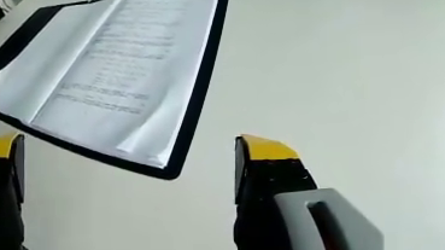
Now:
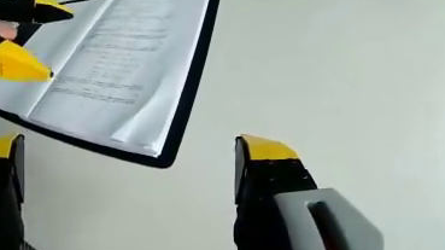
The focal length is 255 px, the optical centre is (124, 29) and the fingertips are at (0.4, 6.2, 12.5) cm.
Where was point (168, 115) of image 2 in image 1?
[174, 126]
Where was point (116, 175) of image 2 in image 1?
[120, 184]
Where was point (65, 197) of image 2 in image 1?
[68, 205]
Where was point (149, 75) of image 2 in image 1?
[155, 84]
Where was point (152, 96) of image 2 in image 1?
[159, 106]
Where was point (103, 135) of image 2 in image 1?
[108, 145]
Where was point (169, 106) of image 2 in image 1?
[176, 117]
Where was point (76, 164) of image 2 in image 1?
[79, 171]
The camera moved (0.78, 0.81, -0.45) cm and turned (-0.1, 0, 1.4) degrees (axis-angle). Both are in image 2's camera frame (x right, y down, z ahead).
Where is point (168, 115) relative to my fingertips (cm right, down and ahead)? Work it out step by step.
Match in image 1: (174, 126)
Lens distortion: small
Without the rotation = (174, 126) rotated by (0.1, 0, -1.4) degrees = (176, 124)
Parallax in y = 124 - 115 = 9 px, too small to triangulate
Depth by eye ~ 22.8 cm
Right of the camera ~ 4.1 cm
Down from the camera ~ 8.1 cm
Offset = (right, down, depth) - fingertips = (4.1, 8.1, 22.8) - (0.4, 6.2, 12.5) = (3.7, 1.9, 10.3) cm
Is that point where the fingertips would close? no
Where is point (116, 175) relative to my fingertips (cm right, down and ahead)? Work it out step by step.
Match in image 1: (120, 184)
Lens distortion: too large to triangulate
Depth by eye ~ 20.4 cm
Right of the camera ~ -0.8 cm
Down from the camera ~ 13.2 cm
Offset = (right, down, depth) - fingertips = (-0.8, 13.2, 20.4) - (0.4, 6.2, 12.5) = (-1.2, 7.0, 7.9) cm
Is that point where the fingertips would close? no
